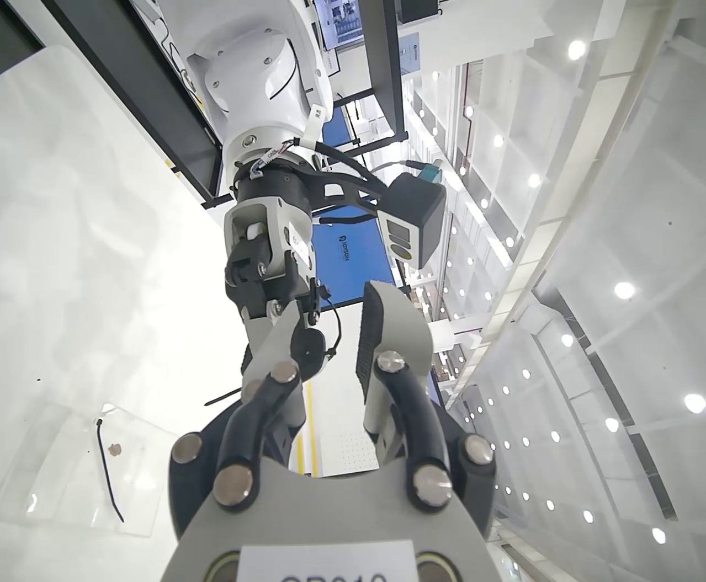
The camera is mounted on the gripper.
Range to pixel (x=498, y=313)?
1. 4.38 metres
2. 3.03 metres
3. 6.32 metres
1.

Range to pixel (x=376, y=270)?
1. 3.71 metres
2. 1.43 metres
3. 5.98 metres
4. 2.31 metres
4.

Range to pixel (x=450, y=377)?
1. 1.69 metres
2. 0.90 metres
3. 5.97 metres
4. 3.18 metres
3.

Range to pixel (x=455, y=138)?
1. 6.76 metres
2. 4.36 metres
2.

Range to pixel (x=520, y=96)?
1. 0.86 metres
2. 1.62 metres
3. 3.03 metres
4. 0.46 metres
3.

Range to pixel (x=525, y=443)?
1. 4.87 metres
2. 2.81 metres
1.

